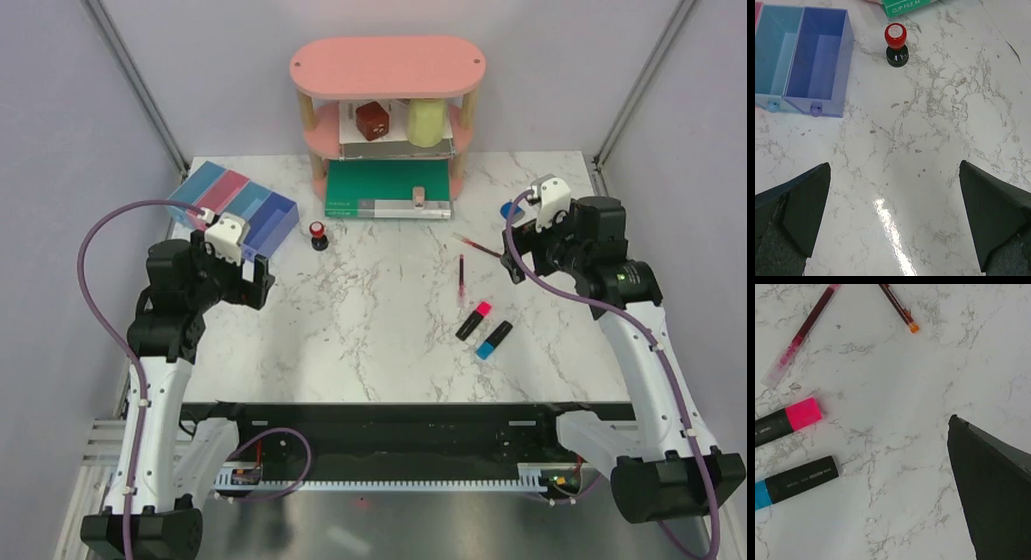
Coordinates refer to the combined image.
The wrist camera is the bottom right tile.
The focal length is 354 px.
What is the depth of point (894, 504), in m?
0.378
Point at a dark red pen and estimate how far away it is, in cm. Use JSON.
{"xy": [801, 331], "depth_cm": 38.4}
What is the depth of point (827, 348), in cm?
39.1
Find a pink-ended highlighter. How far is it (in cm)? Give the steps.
Pixel: (786, 418)
Endpoints: (777, 411), (787, 434)
Apparent span = √((787 − 777)² + (434 − 411)²) = 25 px
True span ≈ 2.6 cm
Depth = focal length × true span ÷ apparent span = 354 × 2.6 ÷ 25 = 36.8 cm
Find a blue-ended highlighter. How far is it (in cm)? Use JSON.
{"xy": [790, 482], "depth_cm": 35.9}
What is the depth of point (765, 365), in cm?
38.4
